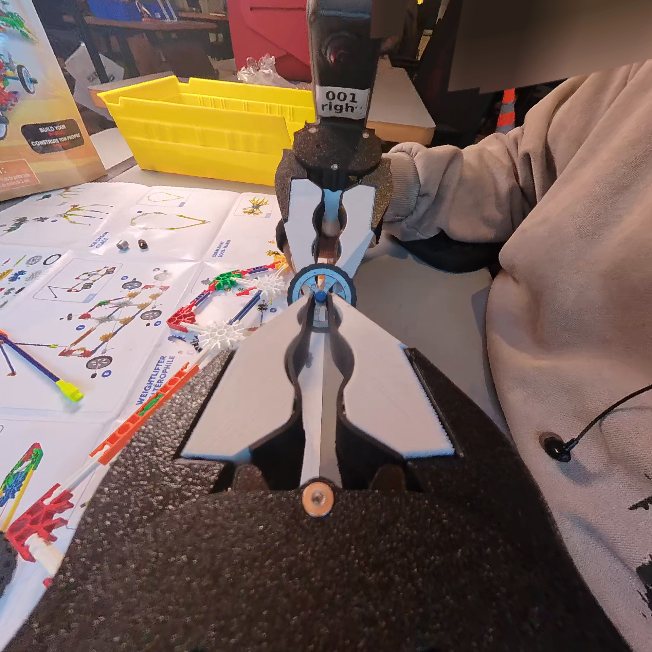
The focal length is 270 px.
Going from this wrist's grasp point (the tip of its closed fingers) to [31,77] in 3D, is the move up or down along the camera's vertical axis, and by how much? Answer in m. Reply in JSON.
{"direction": "up", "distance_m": 0.299}

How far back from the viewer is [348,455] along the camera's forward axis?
0.076 metres

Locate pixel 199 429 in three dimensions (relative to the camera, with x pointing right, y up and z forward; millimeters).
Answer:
(-32, -26, 69)

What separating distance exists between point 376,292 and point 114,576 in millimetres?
283

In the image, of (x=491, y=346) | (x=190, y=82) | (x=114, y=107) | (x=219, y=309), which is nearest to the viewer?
(x=491, y=346)

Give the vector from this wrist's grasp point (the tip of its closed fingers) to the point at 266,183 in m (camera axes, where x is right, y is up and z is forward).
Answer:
(-0.101, 0.228, 0.312)

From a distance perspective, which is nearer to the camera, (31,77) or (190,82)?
(31,77)

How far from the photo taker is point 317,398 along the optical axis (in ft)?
0.697

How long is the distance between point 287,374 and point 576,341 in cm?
20.9

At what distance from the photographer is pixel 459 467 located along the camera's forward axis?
0.062 m

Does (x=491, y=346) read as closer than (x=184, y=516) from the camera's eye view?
No

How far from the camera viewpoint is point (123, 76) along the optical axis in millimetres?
2368

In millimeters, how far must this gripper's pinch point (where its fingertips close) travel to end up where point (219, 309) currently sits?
158

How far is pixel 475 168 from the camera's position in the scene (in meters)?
0.310

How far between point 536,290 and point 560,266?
2.9 cm

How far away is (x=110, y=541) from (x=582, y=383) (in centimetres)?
23.4

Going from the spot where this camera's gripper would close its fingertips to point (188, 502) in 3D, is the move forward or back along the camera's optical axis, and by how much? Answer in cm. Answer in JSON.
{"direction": "back", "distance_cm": 9.8}

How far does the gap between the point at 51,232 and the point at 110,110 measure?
22.4 centimetres

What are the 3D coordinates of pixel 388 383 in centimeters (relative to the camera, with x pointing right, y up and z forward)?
(1.9, -1.7, 8.3)

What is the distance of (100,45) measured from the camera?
2.233 meters

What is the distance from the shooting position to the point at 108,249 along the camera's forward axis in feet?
1.052

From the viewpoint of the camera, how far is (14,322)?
0.794 feet

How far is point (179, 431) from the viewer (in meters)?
0.068

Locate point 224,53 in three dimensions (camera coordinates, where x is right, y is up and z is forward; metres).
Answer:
(-1.140, 3.076, 3.088)

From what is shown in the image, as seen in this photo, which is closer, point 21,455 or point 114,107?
point 21,455

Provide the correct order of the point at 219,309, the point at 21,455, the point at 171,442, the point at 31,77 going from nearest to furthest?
1. the point at 171,442
2. the point at 21,455
3. the point at 219,309
4. the point at 31,77

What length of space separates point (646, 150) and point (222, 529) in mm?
286
